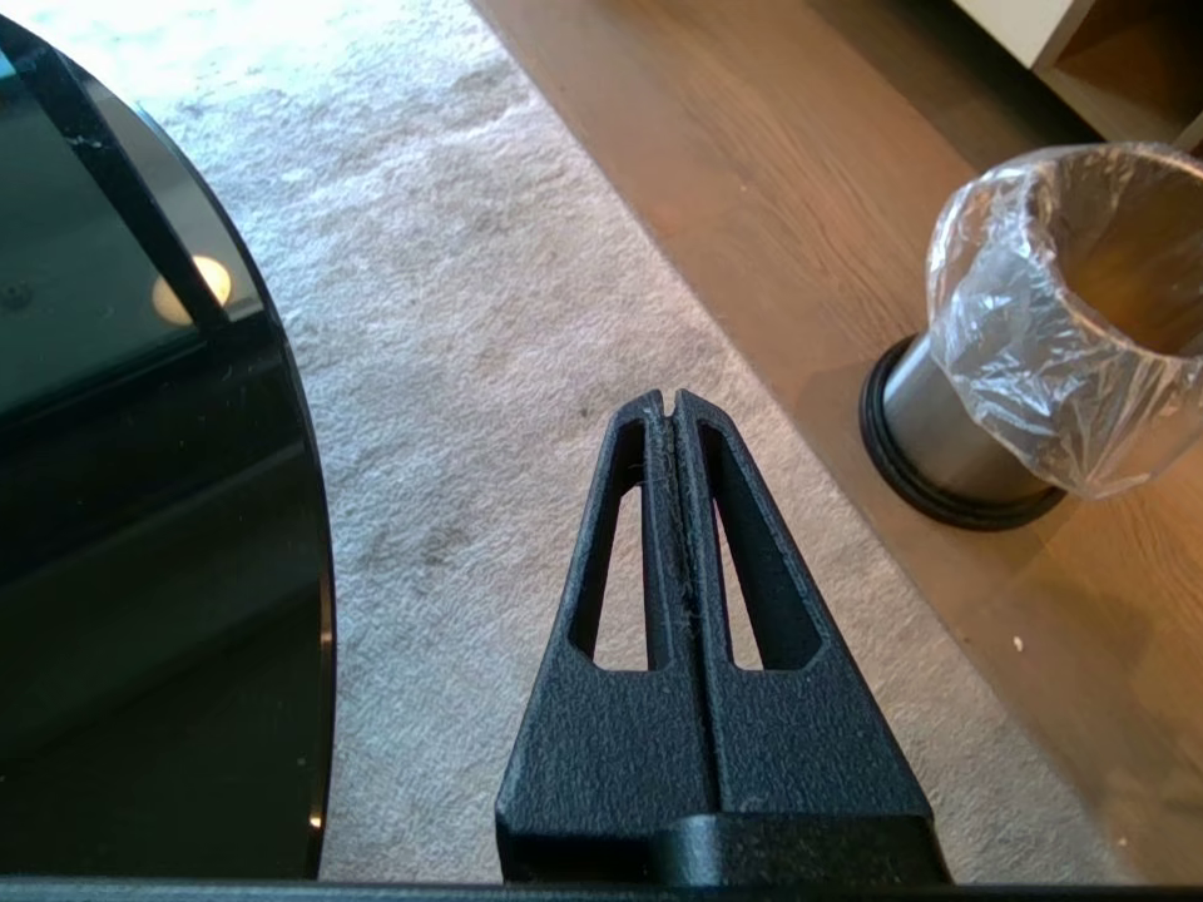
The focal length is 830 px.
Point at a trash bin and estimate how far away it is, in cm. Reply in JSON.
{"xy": [1099, 325], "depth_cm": 54.7}
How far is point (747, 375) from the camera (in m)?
0.88
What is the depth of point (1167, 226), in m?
0.64
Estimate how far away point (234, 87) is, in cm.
100.7
